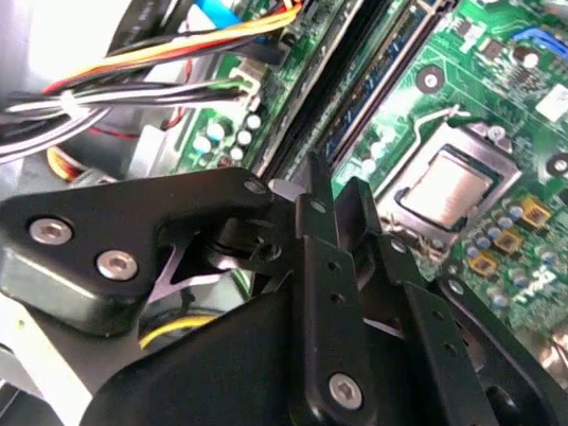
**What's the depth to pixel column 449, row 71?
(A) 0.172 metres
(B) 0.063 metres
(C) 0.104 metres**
A

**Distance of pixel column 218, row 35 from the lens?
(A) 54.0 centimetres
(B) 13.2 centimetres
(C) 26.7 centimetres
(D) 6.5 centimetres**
B

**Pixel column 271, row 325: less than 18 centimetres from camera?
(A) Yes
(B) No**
A

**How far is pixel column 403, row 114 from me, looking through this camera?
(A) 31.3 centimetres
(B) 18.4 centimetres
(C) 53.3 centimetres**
B

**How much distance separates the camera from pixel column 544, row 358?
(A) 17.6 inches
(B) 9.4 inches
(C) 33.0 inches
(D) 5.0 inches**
B

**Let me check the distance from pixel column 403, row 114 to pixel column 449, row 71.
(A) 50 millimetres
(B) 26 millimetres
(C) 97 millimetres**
B

